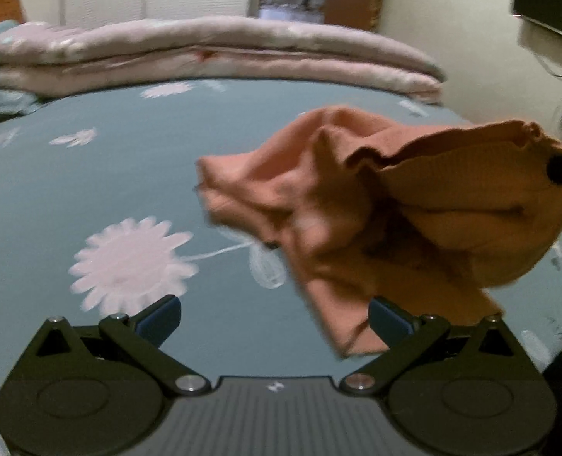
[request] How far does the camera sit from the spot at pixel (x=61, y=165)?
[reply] Roughly 39.8 cm.
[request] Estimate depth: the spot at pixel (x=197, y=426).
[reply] Roughly 4.5 cm from the viewpoint.
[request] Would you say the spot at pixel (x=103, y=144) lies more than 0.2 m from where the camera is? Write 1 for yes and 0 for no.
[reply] 1
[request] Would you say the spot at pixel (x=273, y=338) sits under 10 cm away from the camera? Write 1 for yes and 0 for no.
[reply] 0
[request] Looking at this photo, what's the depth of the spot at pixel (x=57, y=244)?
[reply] About 28.3 cm from the camera.
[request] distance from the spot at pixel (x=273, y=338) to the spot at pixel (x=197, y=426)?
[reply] About 21.8 cm.
